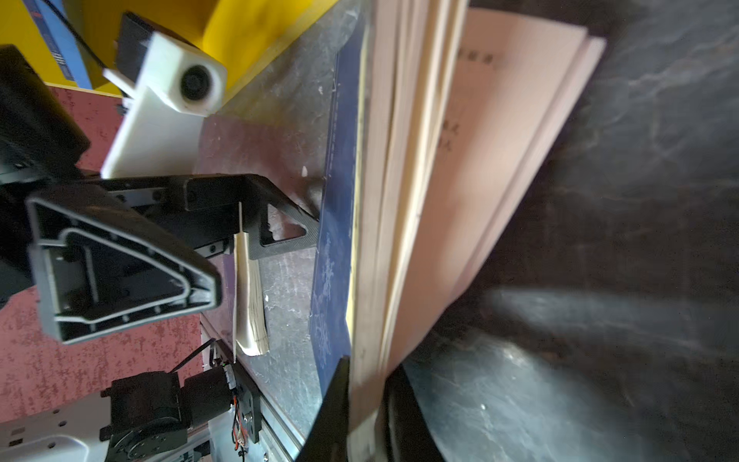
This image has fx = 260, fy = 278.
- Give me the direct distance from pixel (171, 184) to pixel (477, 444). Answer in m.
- Around 0.217 m.
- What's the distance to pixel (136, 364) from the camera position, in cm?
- Around 57.2 cm.
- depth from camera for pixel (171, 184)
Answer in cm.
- Around 16.8 cm.
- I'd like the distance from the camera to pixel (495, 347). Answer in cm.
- Around 10.6 cm.
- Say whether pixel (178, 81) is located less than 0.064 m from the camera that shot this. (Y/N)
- N.
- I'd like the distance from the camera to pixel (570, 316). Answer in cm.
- Around 8.7 cm.
